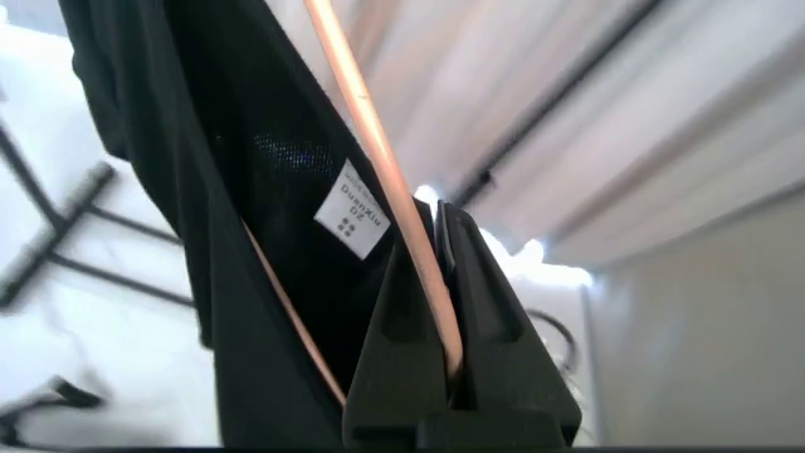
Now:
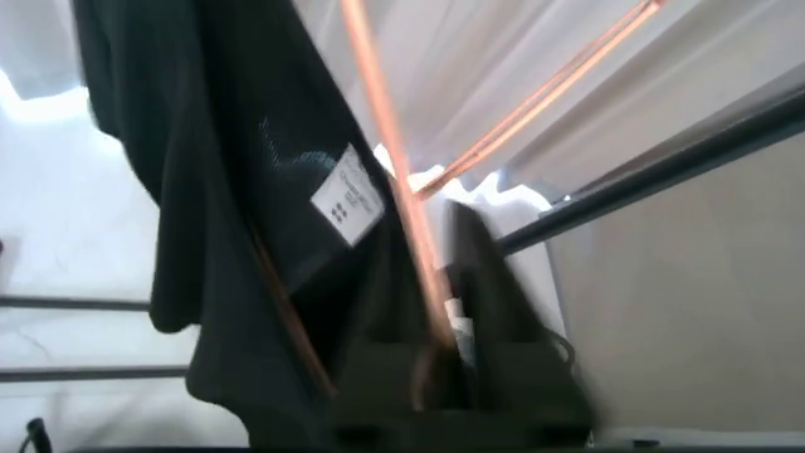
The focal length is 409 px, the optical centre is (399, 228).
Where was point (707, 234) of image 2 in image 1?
[750, 310]
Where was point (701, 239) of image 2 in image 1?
[743, 315]
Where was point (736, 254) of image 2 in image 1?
[782, 332]
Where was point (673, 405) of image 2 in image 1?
out of view
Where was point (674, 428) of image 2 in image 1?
out of view
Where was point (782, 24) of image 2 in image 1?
out of view
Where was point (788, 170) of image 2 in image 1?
out of view
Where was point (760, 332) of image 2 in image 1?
out of view
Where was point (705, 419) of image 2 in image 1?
out of view
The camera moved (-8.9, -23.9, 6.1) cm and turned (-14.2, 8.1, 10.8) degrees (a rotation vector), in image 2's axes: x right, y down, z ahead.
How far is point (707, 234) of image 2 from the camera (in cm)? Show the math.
Same point in image 1: (750, 310)
Lens distortion: small
Corrected for the turn = (750, 310) rotated by (14.2, -8.1, -10.8) degrees = (659, 150)
Disparity in y = 150 − 234 = -84 px
Pixels from centre = 150 − 228 = -78 px
Depth = (focal length × move down − pixels from centre × move ahead) ÷ disparity = (409 × (-23.9) − (-78) × 6.1) ÷ (-84) = (-9775.1 − (-475.8)) ÷ (-84) = -9299.3 ÷ (-84) = 110.7 cm
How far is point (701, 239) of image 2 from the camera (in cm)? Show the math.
Same point in image 1: (743, 315)
Lens distortion: small
Corrected for the turn = (743, 315) rotated by (14.2, -8.1, -10.8) degrees = (654, 155)
Disparity in y = 155 − 239 = -84 px
Pixels from centre = 155 − 228 = -73 px
Depth = (focal length × move down − pixels from centre × move ahead) ÷ disparity = (409 × (-23.9) − (-73) × 6.1) ÷ (-84) = (-9775.1 − (-445.3)) ÷ (-84) = -9329.8 ÷ (-84) = 111.1 cm
